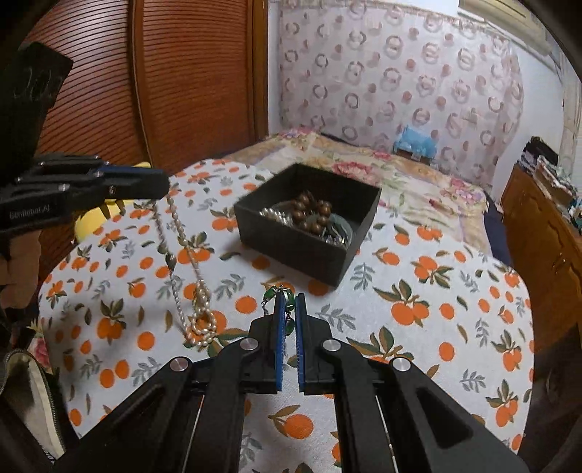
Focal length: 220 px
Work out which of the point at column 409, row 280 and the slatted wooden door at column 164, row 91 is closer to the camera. the point at column 409, row 280
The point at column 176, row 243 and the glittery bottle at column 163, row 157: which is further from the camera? no glittery bottle in view
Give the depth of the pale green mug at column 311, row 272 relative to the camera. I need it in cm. no pale green mug in this image
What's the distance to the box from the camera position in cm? 22 centimeters
